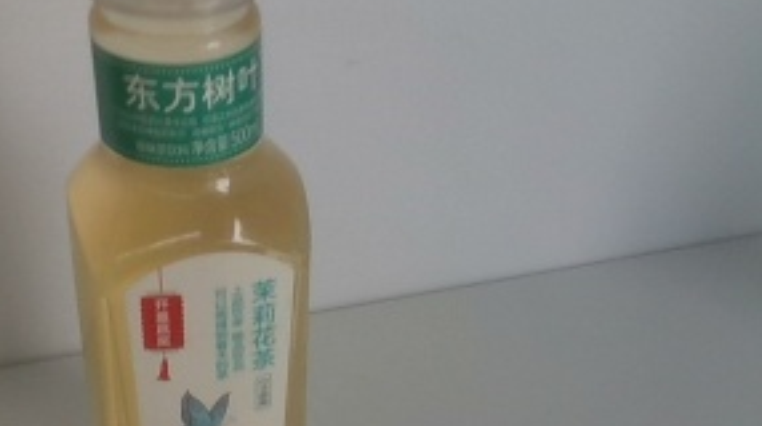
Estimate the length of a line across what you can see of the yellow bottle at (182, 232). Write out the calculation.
Actual size: about 5.8 cm
Opposite edges: (73, 243), (307, 221)
Size in the image = sqrt((307 - 73)^2 + (243 - 221)^2) = 235 px
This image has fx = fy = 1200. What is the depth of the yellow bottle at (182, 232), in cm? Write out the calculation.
Distance = focal length * actual size / size in the image = 1200 * 5.8 / 235 = 29.6 cm
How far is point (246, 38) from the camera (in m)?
0.275
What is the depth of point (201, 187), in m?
0.286
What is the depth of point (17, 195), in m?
0.411
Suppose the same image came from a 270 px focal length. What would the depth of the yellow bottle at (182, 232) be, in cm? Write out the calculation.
Distance = focal length * actual size / size in the image = 270 * 5.8 / 235 = 6.7 cm
